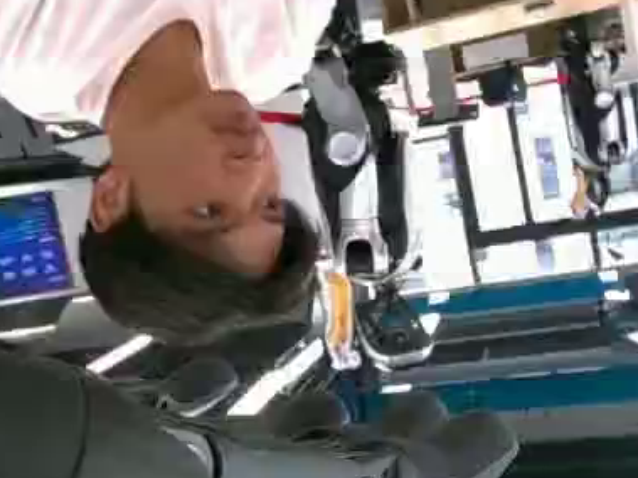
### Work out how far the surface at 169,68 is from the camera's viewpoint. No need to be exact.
27in

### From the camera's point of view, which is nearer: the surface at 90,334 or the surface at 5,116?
The surface at 5,116

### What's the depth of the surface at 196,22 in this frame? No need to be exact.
29in

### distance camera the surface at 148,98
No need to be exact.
27in

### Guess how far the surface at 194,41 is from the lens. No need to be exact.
29in

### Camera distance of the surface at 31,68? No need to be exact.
25in

